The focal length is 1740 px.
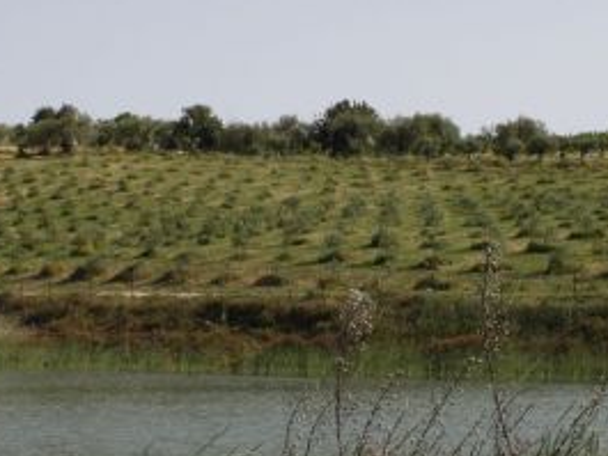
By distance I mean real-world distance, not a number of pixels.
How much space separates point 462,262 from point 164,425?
82.8ft

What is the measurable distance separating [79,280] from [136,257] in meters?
3.69

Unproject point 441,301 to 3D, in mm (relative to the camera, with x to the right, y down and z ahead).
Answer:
(3093, 1644, 39245)

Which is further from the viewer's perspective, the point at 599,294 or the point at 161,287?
the point at 161,287

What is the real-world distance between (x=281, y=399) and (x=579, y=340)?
9.40 meters

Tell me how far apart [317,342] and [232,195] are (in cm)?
3062

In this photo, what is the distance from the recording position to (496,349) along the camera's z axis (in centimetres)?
600

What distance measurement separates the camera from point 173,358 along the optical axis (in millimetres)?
38829

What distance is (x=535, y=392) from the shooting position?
25.1 m

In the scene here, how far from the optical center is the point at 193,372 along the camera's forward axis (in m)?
36.4

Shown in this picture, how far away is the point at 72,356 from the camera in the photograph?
3876cm

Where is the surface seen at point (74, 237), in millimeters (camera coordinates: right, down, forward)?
(-7711, 300, 58518)

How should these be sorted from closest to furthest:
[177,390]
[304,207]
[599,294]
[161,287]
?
[177,390] < [599,294] < [161,287] < [304,207]

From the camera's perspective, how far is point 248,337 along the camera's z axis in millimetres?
40229

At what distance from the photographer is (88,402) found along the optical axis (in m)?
28.9

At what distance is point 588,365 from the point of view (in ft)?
102

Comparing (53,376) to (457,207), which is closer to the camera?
(53,376)

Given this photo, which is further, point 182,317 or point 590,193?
point 590,193

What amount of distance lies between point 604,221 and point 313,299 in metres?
17.4

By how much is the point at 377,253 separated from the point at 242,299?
9.75 meters

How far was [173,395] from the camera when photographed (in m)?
30.6

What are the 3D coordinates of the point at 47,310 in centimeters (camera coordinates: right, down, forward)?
(-642, 206, 4357)

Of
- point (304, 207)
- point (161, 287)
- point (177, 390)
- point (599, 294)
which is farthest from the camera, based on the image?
point (304, 207)
